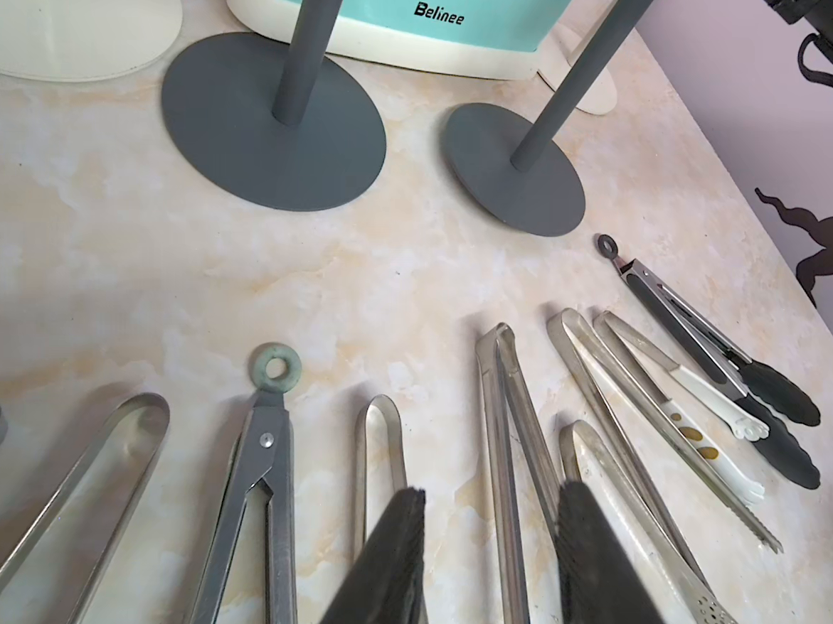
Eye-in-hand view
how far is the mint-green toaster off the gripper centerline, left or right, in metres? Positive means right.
-0.024
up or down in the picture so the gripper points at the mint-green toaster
up
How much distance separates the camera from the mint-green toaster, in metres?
0.369
